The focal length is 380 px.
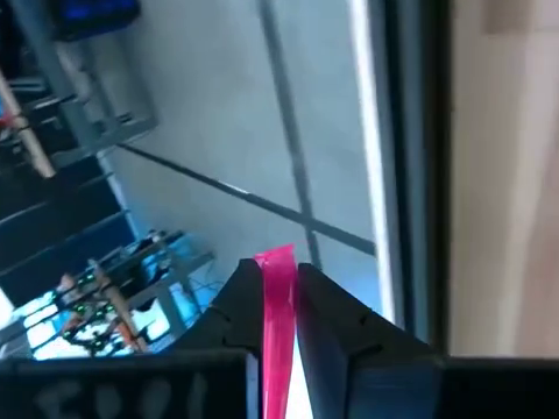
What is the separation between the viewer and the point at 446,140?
147 millimetres

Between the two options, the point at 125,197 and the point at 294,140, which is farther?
the point at 125,197

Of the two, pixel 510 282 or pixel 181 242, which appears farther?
pixel 181 242

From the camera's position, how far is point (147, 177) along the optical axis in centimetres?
346.5

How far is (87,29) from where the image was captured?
197.3cm

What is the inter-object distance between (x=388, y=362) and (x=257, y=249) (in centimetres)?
237.3

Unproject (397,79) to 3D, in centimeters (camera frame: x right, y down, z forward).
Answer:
(4.1, -4.5, 13.5)

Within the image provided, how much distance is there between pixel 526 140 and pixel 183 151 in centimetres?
256.9

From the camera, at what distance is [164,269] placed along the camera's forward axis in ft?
10.72

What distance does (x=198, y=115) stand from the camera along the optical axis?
2.15 meters

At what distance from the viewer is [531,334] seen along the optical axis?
0.16 m

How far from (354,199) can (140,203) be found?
124.94 inches

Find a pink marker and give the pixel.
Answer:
(277,339)

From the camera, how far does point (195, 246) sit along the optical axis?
3.35m

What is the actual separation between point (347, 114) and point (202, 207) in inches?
66.66

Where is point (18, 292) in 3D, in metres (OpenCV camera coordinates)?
(-2.766, 0.881, 3.743)

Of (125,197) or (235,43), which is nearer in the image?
(235,43)

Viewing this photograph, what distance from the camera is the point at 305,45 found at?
4.349 feet
